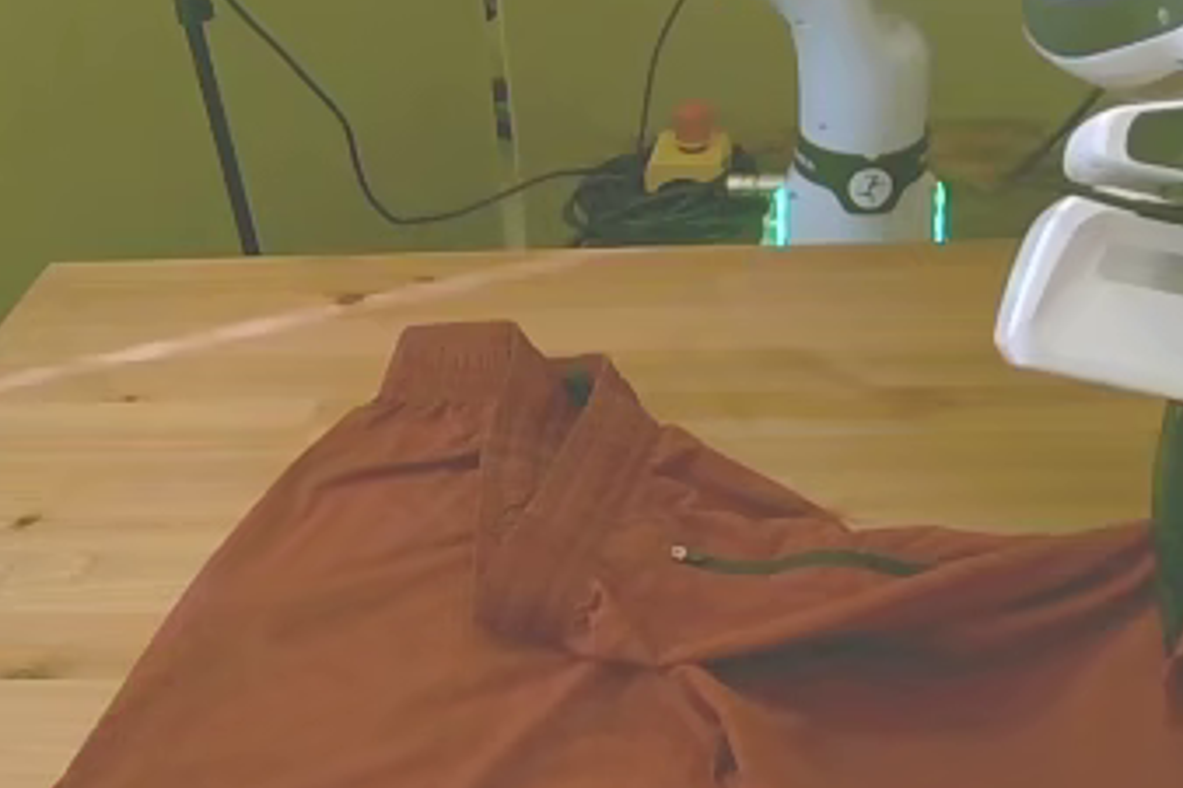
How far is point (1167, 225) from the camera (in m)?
0.52
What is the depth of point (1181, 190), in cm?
52.1
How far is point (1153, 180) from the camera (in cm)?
51.2
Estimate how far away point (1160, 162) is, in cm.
50.9
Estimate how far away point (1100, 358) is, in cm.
52.6
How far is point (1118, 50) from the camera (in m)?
0.56
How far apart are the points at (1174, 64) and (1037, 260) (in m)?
0.12
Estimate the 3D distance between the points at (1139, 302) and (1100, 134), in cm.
6.6
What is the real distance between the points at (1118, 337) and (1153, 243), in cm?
3.9
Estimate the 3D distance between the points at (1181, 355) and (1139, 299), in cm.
2.6
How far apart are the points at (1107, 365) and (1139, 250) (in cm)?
4.6
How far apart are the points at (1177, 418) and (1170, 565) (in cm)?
5.7
